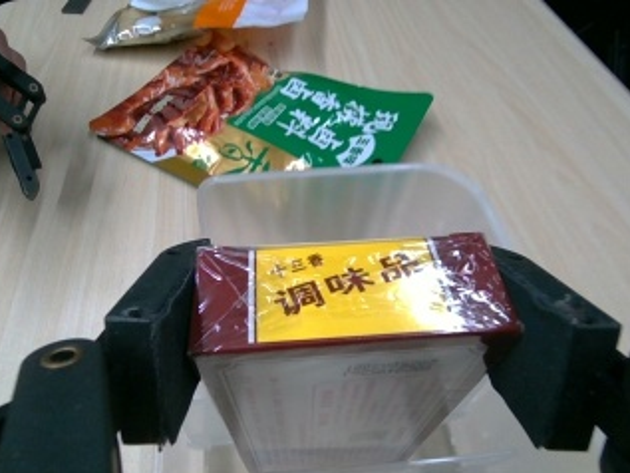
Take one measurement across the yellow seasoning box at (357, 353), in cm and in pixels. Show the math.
True span ≈ 5.1 cm
Edges: (198, 362), (508, 346)
Apparent span = sqrt((508 - 198)^2 + (362 - 346)^2) = 310 px
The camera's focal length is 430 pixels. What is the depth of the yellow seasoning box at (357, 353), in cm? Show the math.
Depth = focal length * true span / apparent span = 430 * 5.1 / 310 = 7.1 cm
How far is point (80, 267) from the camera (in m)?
0.272
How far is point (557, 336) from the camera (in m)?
0.064
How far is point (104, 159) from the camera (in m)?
0.328
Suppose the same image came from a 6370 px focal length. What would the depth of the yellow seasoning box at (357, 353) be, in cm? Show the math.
Depth = focal length * true span / apparent span = 6370 * 5.1 / 310 = 104.8 cm
